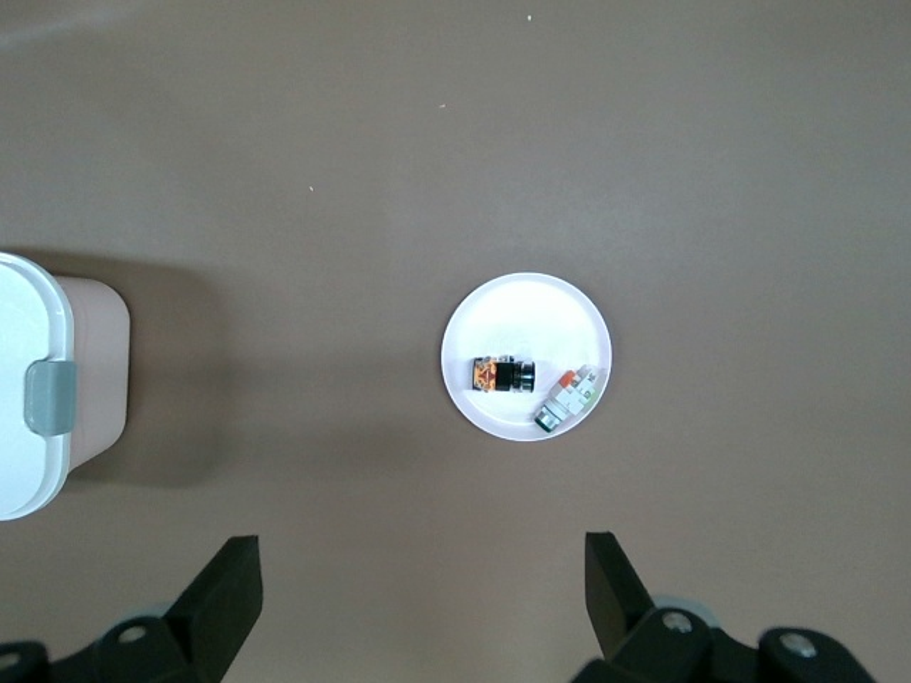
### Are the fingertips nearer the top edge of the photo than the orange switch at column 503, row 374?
no

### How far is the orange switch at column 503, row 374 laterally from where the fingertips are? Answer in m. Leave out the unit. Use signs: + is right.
0.062

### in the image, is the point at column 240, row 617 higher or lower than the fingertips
lower

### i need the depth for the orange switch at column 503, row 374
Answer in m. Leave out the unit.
0.590

